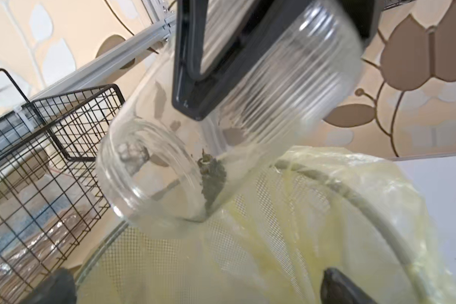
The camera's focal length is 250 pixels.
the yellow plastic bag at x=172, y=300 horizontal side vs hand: left
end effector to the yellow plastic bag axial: 11.8 centimetres
